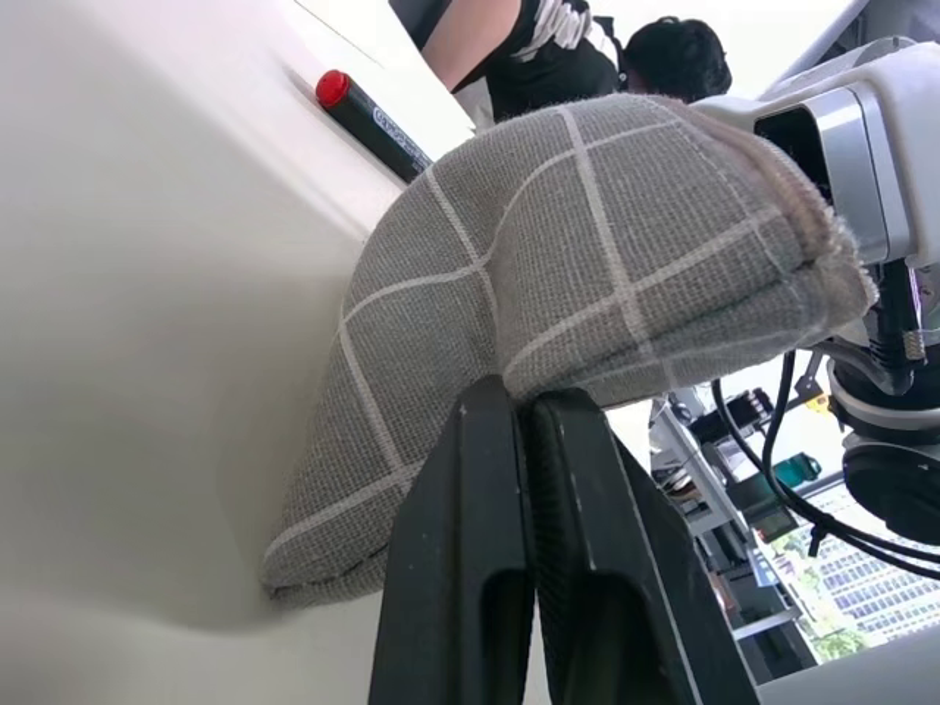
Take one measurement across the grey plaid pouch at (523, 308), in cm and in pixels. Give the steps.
True span ≈ 9.5 cm
Edges: (310, 429), (788, 159)
Span in pixels = sqrt((788 - 310)^2 + (429 - 159)^2) = 549 px
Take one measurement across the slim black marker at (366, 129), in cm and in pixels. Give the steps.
True span ≈ 2.1 cm
Edges: (357, 139), (384, 112)
Span in pixels = sqrt((384 - 357)^2 + (139 - 112)^2) = 38 px
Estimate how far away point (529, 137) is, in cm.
12.3
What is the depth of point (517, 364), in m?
0.089
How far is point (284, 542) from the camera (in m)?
0.106
